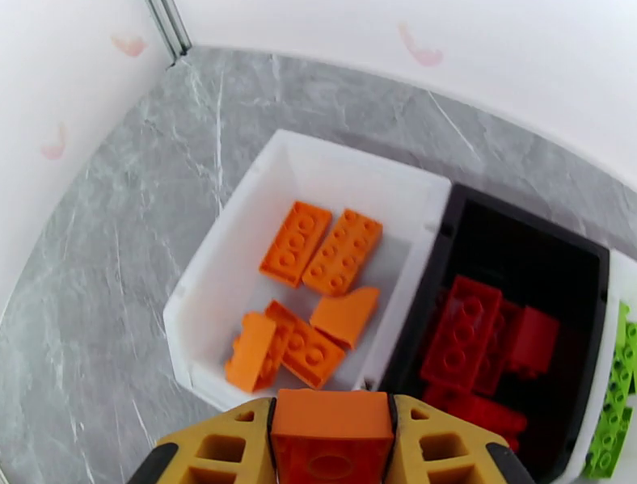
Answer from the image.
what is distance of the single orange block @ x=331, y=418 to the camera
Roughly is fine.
3 inches
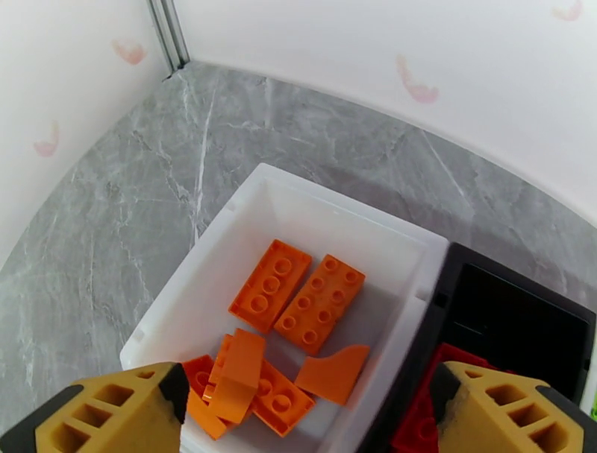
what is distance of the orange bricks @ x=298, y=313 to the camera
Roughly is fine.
8 inches
